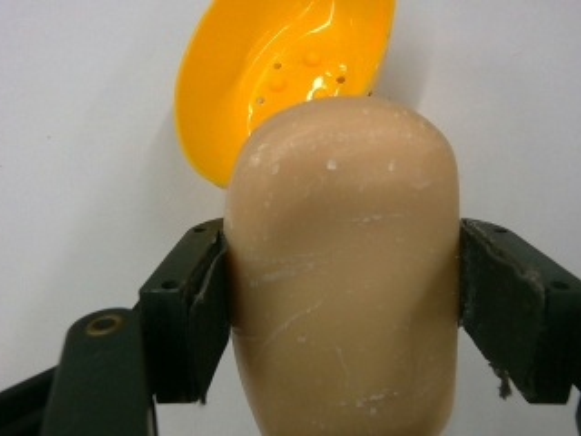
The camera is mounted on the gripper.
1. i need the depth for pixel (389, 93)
20.9 cm
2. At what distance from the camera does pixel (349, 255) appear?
8.0 cm
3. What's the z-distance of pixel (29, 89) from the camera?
24.7 cm
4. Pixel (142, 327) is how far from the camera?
6.9 cm
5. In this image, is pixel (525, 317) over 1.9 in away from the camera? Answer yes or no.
Yes
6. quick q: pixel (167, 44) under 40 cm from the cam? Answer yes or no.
Yes
